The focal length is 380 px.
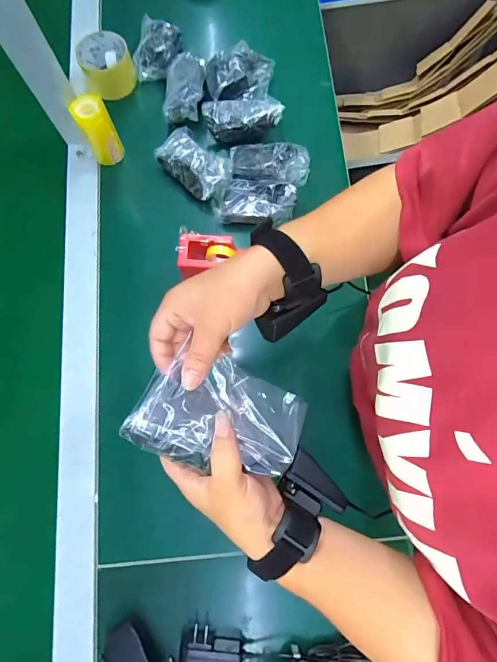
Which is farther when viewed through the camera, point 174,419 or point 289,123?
point 289,123

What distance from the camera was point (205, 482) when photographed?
30.1 centimetres

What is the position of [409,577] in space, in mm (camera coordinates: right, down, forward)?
(131, 201, 307)

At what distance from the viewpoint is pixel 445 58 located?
32.63 inches

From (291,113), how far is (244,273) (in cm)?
140.2

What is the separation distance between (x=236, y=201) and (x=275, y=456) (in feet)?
1.31

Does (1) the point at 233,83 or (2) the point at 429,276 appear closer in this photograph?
(2) the point at 429,276

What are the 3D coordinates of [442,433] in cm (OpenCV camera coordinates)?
(11.7, 6.2, 22.6)

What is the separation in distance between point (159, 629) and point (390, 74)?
51.74 inches

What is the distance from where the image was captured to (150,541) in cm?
50.2

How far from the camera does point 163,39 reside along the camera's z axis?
0.62m

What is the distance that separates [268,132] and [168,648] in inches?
29.30

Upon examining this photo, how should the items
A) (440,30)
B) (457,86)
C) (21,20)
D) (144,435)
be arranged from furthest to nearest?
(440,30), (457,86), (21,20), (144,435)

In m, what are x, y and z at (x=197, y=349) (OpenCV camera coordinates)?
(-0.039, 0.014, 0.286)

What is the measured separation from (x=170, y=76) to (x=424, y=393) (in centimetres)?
65.6

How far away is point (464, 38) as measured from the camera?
0.80 metres

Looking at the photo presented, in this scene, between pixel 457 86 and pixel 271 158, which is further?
pixel 457 86

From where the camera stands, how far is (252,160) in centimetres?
57.7

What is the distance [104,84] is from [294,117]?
1.04 metres

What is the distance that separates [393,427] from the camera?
0.26 metres

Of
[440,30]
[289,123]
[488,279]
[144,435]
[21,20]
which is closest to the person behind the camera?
[488,279]

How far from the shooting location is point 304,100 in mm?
1389

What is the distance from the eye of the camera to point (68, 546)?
0.47 meters
